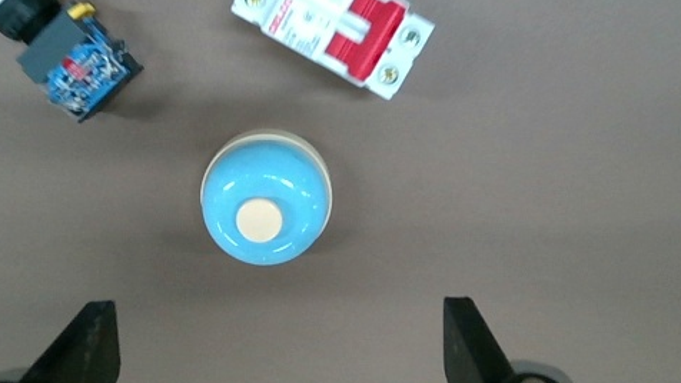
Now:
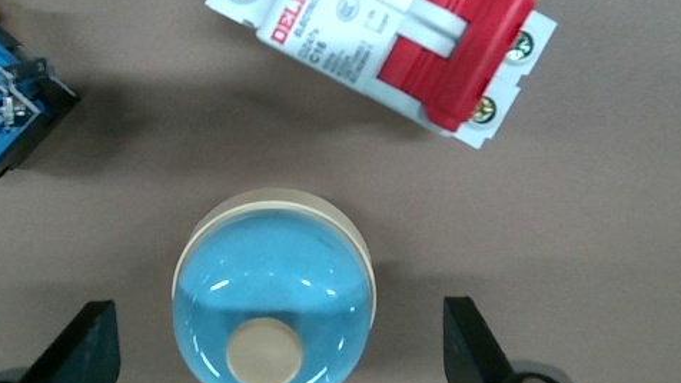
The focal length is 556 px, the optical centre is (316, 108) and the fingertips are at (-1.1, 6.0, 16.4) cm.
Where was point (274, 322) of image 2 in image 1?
[265, 202]
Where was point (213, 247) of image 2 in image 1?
[228, 160]
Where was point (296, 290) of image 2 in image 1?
[279, 186]
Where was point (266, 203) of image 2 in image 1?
[262, 136]
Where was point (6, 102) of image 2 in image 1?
[107, 65]
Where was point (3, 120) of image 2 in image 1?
[104, 76]
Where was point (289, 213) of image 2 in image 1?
[276, 142]
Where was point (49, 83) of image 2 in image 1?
[128, 55]
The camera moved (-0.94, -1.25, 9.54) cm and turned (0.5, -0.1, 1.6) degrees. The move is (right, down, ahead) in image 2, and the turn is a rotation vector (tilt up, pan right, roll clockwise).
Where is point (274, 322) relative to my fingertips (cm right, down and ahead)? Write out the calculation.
Match in image 1: (265, 202)
Lens distortion: small
Without the rotation = (265, 202) rotated by (-0.5, 0.1, -1.6) degrees = (269, 208)
Disparity in y = 208 - 322 = -114 px
Pixels from centre = 208 - 108 = 100 px
Depth = (focal length · move down - pixels from centre · move ahead) / disparity = (556 · (-1.25) - 100 · 9.54) / (-114) = (-695 - 954) / (-114) = -1649 / (-114) = 14.5 cm
Right of the camera = (x - centre x) · depth / focal length = (274 - 316) · 14.5 / 556 = -1.1 cm
Down from the camera = (y - centre y) · depth / focal length = (322 - 108) · 14.5 / 556 = 5.6 cm
Offset = (right, down, depth) - fingertips = (-1.1, 5.6, 14.5) - (-1.1, 6.0, 16.4) = (0.0, -0.4, -1.9) cm
Between the fingers? yes
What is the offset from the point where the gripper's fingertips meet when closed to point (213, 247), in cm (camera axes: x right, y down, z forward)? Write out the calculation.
Match in image 1: (228, 160)
Lens distortion: small
Without the rotation = (228, 160) rotated by (-0.5, 0.1, -1.6) degrees = (230, 167)
Disparity in y = 167 - 247 = -80 px
Pixels from centre = 167 - 108 = 59 px
Depth = (focal length · move down - pixels from centre · move ahead) / disparity = (556 · (-1.25) - 59 · 9.54) / (-80) = (-695 - 562.86) / (-80) = -1257.86 / (-80) = 15.7 cm
Right of the camera = (x - centre x) · depth / focal length = (213 - 316) · 15.7 / 556 = -2.9 cm
Down from the camera = (y - centre y) · depth / focal length = (247 - 108) · 15.7 / 556 = 3.9 cm
Offset = (right, down, depth) - fingertips = (-2.9, 3.9, 15.7) - (-1.1, 6.0, 16.4) = (-1.8, -2.1, -0.7) cm
Between the fingers? no
